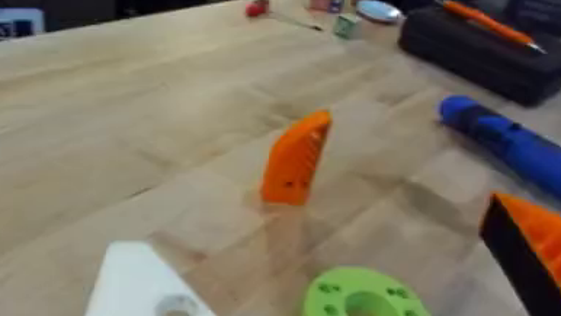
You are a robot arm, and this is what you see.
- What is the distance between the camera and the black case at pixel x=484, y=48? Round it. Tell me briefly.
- About 31 inches from the camera.
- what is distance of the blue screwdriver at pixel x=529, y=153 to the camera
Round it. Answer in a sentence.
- The blue screwdriver at pixel x=529, y=153 sits about 23 inches away.
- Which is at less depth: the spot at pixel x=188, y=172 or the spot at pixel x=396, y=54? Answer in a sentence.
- The spot at pixel x=188, y=172 is the nearer one.
